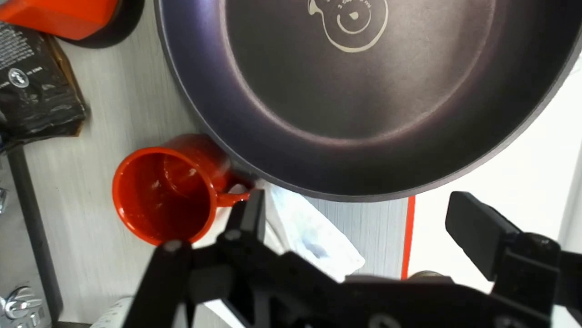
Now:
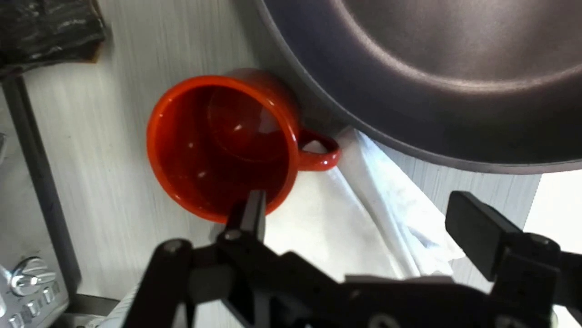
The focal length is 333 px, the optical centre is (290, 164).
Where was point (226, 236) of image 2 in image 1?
on the gripper
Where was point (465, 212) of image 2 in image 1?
on the gripper
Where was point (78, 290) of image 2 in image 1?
[59, 318]
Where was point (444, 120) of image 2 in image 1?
[325, 167]
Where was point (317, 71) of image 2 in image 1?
[230, 139]
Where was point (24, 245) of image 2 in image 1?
[16, 278]
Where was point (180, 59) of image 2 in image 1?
[142, 128]
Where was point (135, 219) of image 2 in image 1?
[109, 252]
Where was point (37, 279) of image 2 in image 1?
[26, 304]
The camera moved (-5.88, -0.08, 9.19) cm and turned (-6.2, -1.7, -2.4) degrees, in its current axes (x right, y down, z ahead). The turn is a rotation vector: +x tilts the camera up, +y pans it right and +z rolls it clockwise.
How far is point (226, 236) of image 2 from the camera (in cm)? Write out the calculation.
In image 1: it moves with the camera, so can't triangulate
Depth by eye ≈ 11.6 cm
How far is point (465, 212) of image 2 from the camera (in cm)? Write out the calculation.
In image 1: it moves with the camera, so can't triangulate
Depth by eye ≈ 14.3 cm
